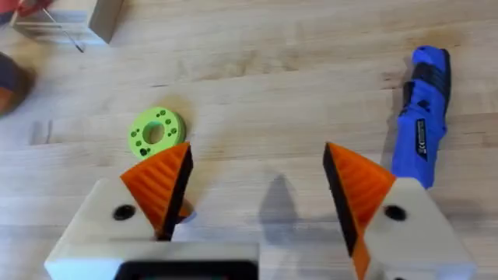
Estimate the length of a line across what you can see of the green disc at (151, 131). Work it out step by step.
Physical span ~ 9.2 cm
Edges: (128, 142), (181, 118)
Apparent span = sqrt((181 - 128)**2 + (142 - 118)**2) = 58 px
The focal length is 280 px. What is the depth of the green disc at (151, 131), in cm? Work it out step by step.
Distance = focal length * physical span / apparent span = 280 * 9.2 / 58 = 44.4 cm
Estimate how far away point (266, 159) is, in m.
0.413
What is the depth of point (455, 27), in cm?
40.6
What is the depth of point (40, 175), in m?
0.489
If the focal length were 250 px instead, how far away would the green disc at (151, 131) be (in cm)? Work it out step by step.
Distance = focal length * physical span / apparent span = 250 * 9.2 / 58 = 39.7 cm
